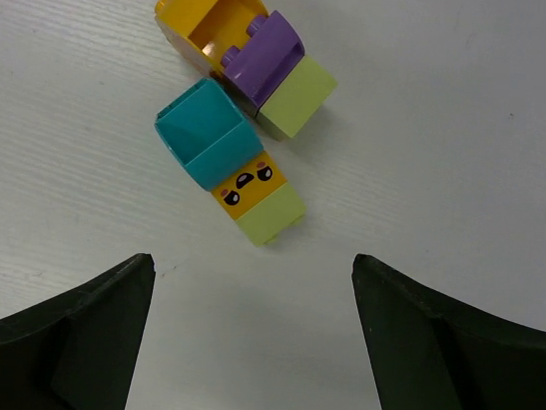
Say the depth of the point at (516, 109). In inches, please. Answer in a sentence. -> The point at (516, 109) sits 8.8in from the camera.
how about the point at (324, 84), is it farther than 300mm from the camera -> no
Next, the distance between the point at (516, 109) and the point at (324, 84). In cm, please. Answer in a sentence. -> The vector from the point at (516, 109) to the point at (324, 84) has a length of 12.7cm.
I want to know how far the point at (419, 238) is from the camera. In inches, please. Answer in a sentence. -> The estimated depth of the point at (419, 238) from the camera is 9.0in.
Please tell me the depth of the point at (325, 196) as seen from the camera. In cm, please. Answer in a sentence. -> From the viewpoint of this photo, the point at (325, 196) is 22.2cm away.
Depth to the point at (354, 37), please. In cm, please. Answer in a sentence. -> The depth of the point at (354, 37) is 21.3cm.
